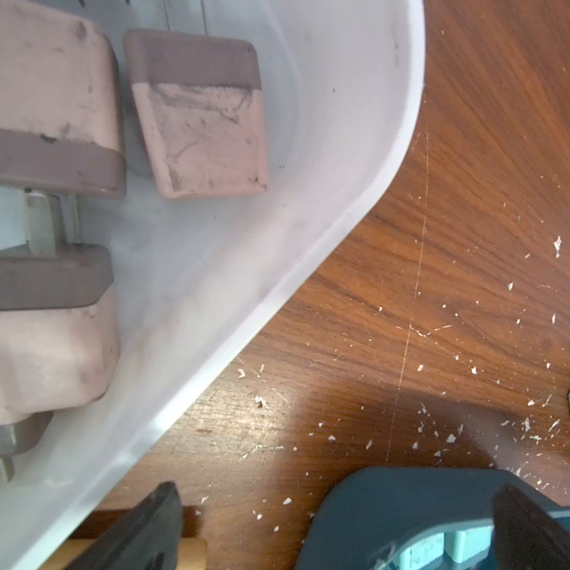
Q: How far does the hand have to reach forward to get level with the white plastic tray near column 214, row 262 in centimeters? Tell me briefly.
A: Approximately 6.9 cm.
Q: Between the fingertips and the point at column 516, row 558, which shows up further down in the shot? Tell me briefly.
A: In the shot, the point at column 516, row 558 appears further down.
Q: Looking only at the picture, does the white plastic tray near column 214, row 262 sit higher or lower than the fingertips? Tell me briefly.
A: The white plastic tray near column 214, row 262 is higher in the picture.
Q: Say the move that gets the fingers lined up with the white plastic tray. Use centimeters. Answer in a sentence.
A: Go 5.2 cm left and 3.9 cm up.
